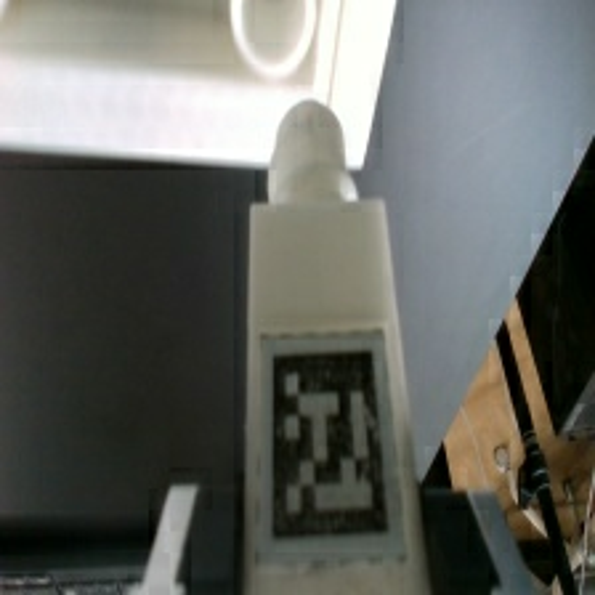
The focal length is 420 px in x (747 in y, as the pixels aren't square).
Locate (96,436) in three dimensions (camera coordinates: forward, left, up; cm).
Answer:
(34.2, 16.6, -6.6)

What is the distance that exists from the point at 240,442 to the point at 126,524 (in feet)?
0.47

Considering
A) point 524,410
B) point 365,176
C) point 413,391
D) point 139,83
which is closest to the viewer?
point 139,83

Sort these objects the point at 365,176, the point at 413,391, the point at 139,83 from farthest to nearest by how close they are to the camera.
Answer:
1. the point at 413,391
2. the point at 365,176
3. the point at 139,83

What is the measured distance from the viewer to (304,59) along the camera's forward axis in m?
0.17

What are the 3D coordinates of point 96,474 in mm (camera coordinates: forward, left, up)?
(369, 179, -89)

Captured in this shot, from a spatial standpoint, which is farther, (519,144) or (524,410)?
(524,410)

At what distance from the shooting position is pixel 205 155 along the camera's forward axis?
18.7 cm

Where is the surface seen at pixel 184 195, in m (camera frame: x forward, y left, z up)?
(0.236, 0.066, 0.031)

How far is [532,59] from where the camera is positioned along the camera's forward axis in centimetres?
21.9

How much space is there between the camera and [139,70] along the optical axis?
16.8 centimetres

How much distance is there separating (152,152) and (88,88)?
0.090ft

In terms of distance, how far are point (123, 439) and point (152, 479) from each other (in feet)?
0.15

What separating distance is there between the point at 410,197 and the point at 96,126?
170mm

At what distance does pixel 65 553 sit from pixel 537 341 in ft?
3.50

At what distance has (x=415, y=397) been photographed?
0.36 metres

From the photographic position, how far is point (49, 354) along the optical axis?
0.946 ft

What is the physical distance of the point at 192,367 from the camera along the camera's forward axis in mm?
311

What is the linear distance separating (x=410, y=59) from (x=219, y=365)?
0.18 meters

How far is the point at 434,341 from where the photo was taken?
32.6cm

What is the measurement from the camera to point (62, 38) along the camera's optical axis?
0.552ft

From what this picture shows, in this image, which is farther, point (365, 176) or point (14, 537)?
point (14, 537)

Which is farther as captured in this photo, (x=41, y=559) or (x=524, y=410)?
(x=524, y=410)
